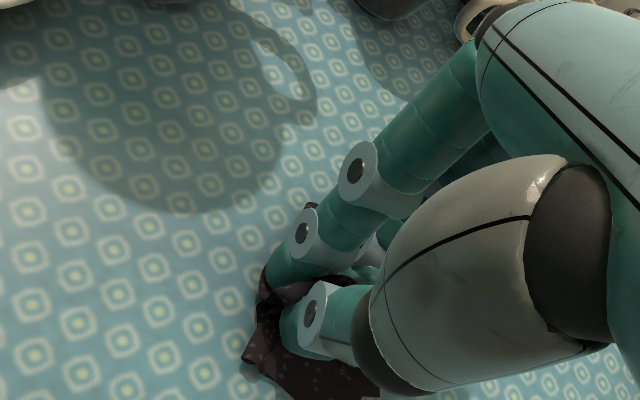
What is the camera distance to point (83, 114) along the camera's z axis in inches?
7.90

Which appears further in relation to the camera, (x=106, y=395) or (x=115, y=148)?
(x=115, y=148)

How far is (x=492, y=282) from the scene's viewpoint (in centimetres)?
9.0

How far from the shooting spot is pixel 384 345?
0.121 m

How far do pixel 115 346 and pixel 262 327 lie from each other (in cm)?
4.6

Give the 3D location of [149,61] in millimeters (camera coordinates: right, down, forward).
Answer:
(-63, -51, 223)

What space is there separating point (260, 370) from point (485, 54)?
12.0cm

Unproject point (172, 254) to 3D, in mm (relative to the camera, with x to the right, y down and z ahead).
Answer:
(-48, 18, 196)

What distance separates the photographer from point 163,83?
22.2 cm

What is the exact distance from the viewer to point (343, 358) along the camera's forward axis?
0.502ft

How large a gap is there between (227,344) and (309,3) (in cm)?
16.6

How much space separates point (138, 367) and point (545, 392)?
17.3 centimetres

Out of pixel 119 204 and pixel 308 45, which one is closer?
pixel 119 204

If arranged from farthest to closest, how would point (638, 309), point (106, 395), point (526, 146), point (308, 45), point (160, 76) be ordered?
point (308, 45)
point (160, 76)
point (106, 395)
point (526, 146)
point (638, 309)

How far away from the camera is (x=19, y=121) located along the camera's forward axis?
189 millimetres

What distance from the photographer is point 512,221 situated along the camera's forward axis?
3.45 inches

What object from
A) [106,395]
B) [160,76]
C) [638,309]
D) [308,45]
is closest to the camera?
[638,309]

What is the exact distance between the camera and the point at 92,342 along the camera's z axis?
0.173 m

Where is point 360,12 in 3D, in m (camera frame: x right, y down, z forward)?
(0.020, -0.093, 0.299)

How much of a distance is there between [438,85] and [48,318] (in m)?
0.125

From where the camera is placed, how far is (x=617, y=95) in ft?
0.287

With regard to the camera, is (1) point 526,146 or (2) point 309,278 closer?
(1) point 526,146

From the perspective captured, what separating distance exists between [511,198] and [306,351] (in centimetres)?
10.8
